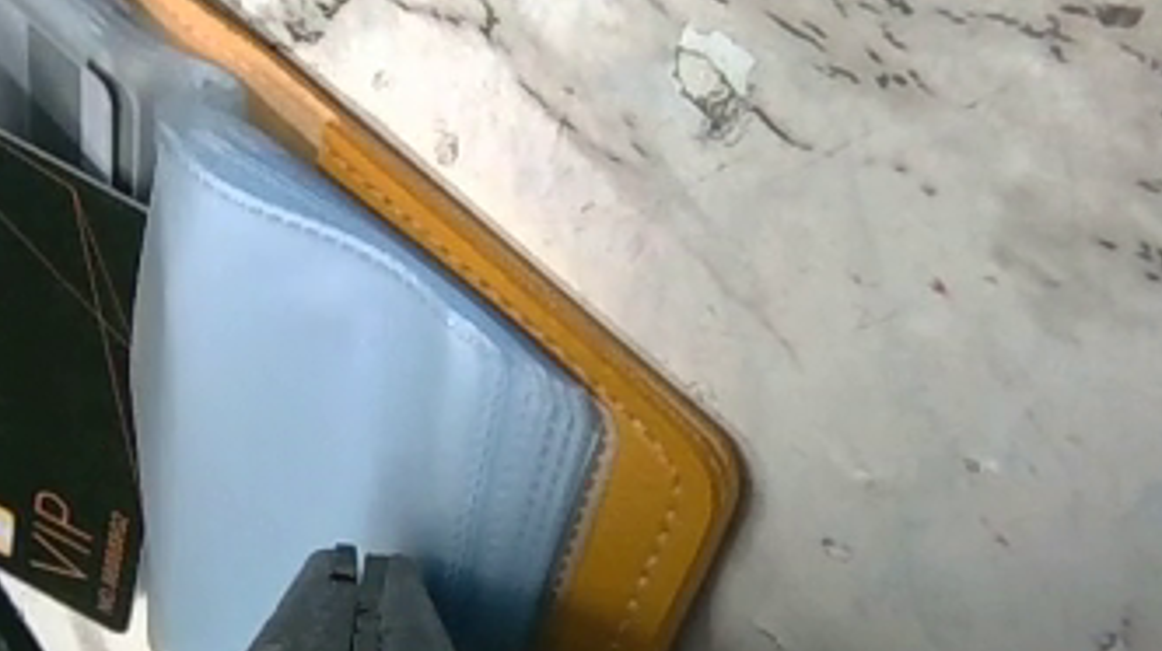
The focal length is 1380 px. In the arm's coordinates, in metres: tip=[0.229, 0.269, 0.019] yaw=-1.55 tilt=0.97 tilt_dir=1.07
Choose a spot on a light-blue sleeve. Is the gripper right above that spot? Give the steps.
Light-blue sleeve: at (348, 379)
Going straight down, the gripper lands at: (445, 554)
Error right in the image: about -0.007 m
Error up in the image: about 0.022 m
Image right, in the arm's axes = (cos(yaw), sin(yaw)) = (cos(-1.55), sin(-1.55)) = (0.021, -1.000)
Image up, in the arm's axes = (-sin(yaw), cos(yaw)) = (1.000, 0.021)
Move = error right * image right + error up * image up = -0.007 * (0.021, -1.000) + 0.022 * (1.000, 0.021) = (0.022, 0.007) m
Goal = tip + move = (0.229, 0.269) + (0.022, 0.007) = (0.251, 0.276) m
Length of the move = sqrt(0.022^2 + 0.007^2) = 0.023 m
Lined up (within 0.02 m)? 0.023 >= 0.02, so no
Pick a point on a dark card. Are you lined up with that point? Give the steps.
Dark card: at (15, 379)
Going straight down, the gripper lands at: (445, 554)
Error right in the image: about -0.070 m
Error up in the image: about 0.004 m
Image right, in the arm's axes = (cos(yaw), sin(yaw)) = (cos(-1.55), sin(-1.55)) = (0.021, -1.000)
Image up, in the arm's axes = (-sin(yaw), cos(yaw)) = (1.000, 0.021)
Move = error right * image right + error up * image up = -0.070 * (0.021, -1.000) + 0.004 * (1.000, 0.021) = (0.003, 0.070) m
Goal = tip + move = (0.229, 0.269) + (0.003, 0.070) = (0.232, 0.339) m
Length of the move = sqrt(0.003^2 + 0.070^2) = 0.070 m
Lined up (within 0.02 m)? 0.070 >= 0.02, so no
